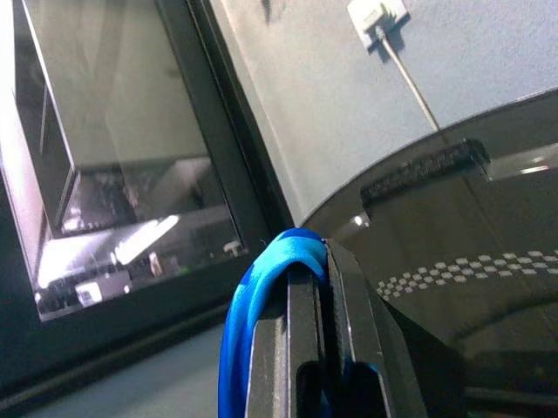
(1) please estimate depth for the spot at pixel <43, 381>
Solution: ~46.5 centimetres
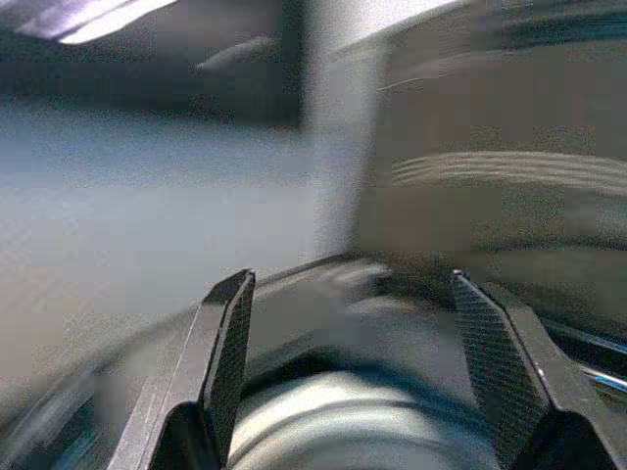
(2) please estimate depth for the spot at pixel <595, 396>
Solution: ~6.8 centimetres
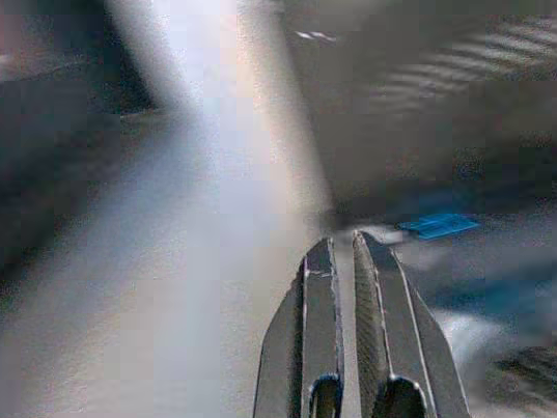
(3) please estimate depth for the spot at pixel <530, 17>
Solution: ~36.6 centimetres
